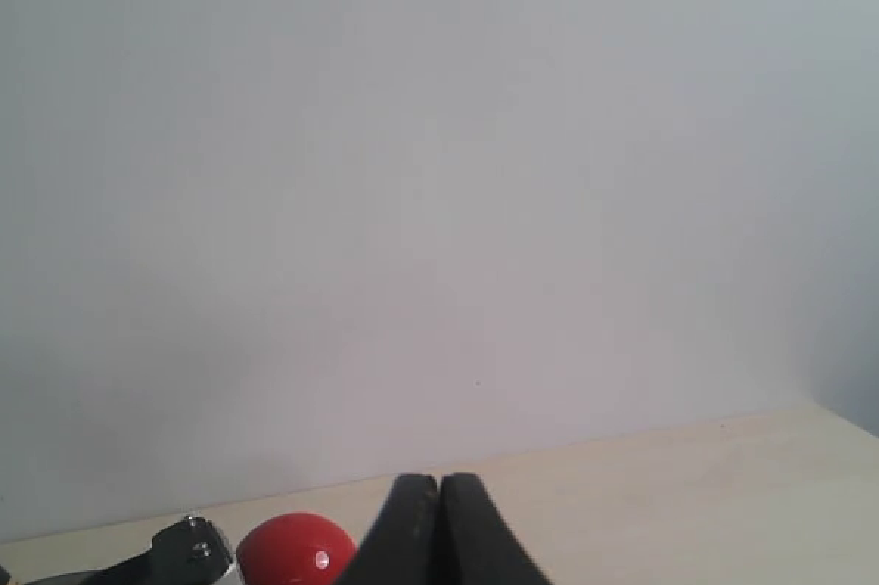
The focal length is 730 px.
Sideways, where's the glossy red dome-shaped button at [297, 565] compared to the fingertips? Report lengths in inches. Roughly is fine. 3 inches left
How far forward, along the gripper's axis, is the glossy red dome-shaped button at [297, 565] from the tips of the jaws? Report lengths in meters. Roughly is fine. ~0.29 meters
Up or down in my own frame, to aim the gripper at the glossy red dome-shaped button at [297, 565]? down
